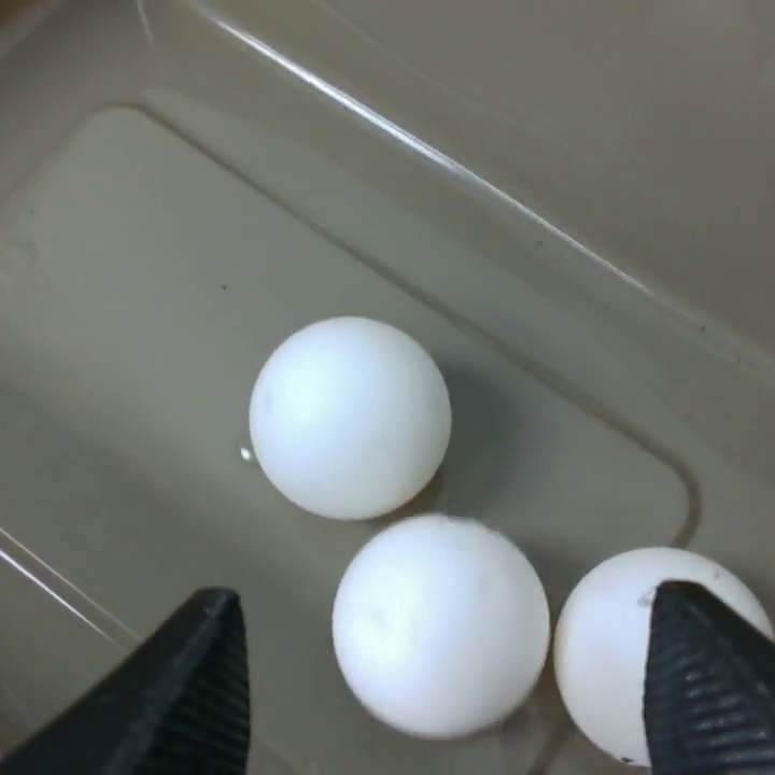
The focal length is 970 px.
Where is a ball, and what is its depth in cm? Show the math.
Location: (441, 606)
Edges: (391, 726), (490, 528)
Size in the image = sqrt((490 - 391)^2 + (726 - 528)^2) = 221 px
Physical size: about 3.7 cm
Distance = focal length * physical size / size in the image = 970 * 3.7 / 221 = 16.2 cm
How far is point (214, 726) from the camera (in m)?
0.101
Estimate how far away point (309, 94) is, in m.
0.240
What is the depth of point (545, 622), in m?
0.174
